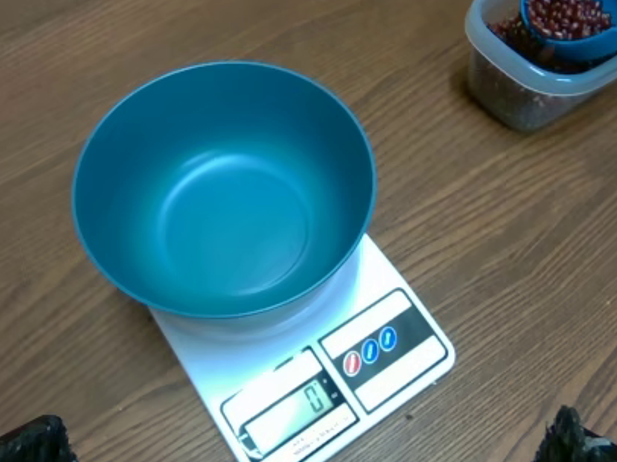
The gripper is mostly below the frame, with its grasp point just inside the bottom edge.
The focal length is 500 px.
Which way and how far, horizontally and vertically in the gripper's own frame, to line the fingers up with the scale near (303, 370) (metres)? left 0.006; down 0.121
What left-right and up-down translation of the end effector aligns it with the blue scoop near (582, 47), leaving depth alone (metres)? right 0.195; up 0.061
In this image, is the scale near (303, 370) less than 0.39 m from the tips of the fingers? Yes
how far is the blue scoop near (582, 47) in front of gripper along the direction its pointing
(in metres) 0.319
